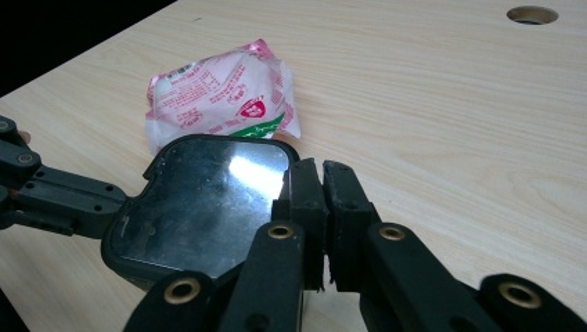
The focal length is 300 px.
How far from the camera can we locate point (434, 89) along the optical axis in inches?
11.33

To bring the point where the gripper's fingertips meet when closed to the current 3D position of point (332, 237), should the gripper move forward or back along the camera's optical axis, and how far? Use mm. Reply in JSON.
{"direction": "back", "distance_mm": 30}

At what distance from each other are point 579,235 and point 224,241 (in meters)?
0.210

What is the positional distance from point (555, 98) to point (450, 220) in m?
0.164

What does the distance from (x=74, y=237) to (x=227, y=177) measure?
0.178m

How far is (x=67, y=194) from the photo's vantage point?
0.129 m

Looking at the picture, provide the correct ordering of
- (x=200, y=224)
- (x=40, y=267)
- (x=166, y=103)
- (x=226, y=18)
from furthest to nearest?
1. (x=226, y=18)
2. (x=166, y=103)
3. (x=40, y=267)
4. (x=200, y=224)

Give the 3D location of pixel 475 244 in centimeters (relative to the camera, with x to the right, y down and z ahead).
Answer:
(11.3, 4.9, 18.5)

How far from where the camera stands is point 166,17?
515 millimetres

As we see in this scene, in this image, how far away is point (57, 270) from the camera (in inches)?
8.55

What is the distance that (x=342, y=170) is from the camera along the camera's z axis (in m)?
0.104

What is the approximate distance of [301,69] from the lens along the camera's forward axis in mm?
344

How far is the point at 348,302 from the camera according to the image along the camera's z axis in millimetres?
174

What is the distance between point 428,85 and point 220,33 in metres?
0.300

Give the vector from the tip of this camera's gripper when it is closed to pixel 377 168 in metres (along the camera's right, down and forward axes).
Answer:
(0.057, -0.005, 0.122)

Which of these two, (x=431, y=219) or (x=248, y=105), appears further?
(x=248, y=105)

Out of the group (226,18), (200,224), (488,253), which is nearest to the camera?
(200,224)

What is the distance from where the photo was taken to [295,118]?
9.24 inches

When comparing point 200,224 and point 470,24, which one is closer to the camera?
point 200,224

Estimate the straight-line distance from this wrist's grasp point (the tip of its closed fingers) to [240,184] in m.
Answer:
0.038

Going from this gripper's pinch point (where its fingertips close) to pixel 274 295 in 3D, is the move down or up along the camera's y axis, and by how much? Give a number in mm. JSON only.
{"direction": "down", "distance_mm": 16}

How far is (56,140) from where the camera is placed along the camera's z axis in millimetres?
324

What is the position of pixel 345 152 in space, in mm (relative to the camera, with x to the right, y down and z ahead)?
(44, -11, 251)

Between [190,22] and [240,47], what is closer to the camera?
[240,47]

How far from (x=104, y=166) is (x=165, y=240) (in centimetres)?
20.7

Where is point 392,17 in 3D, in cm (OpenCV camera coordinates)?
(13.1, -19.6, 39.4)

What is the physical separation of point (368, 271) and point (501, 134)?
227 mm
